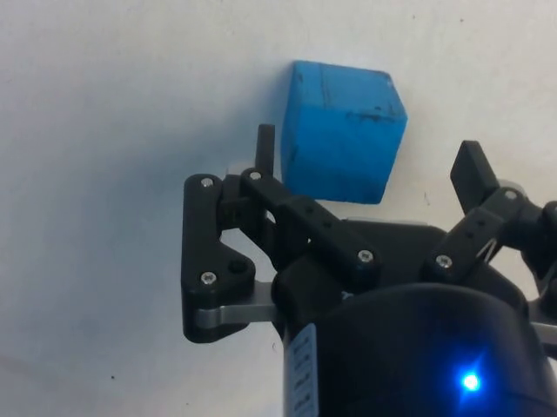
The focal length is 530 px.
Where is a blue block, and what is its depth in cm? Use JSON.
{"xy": [345, 119], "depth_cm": 23.1}
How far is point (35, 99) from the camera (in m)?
0.276
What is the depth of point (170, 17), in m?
0.252
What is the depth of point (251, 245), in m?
0.350
